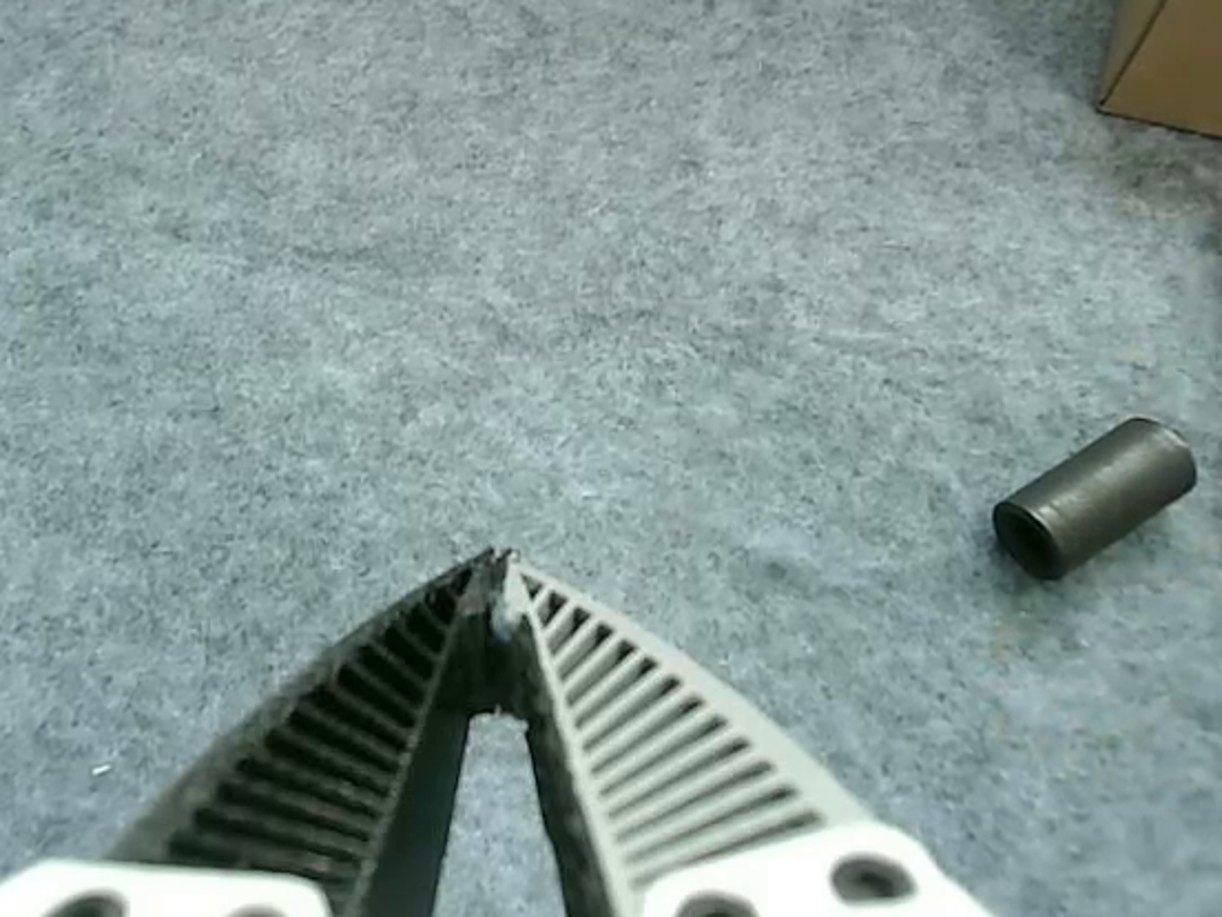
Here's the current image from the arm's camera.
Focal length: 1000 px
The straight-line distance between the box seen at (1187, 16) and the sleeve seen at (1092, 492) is 0.109 meters.
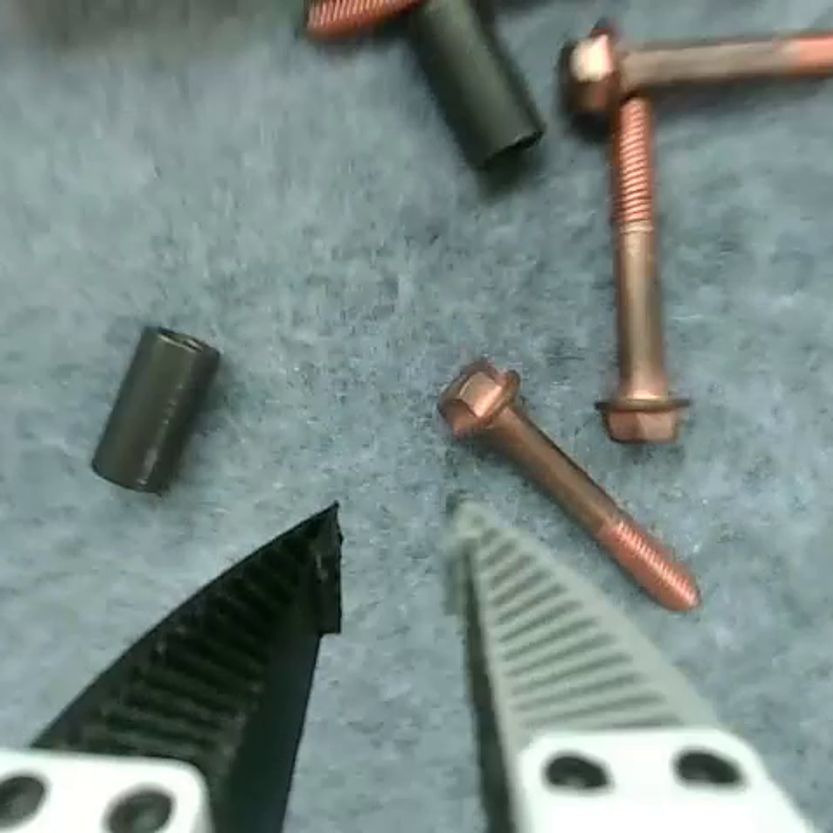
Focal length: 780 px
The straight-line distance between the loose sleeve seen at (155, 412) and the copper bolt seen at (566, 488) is 0.092 meters.
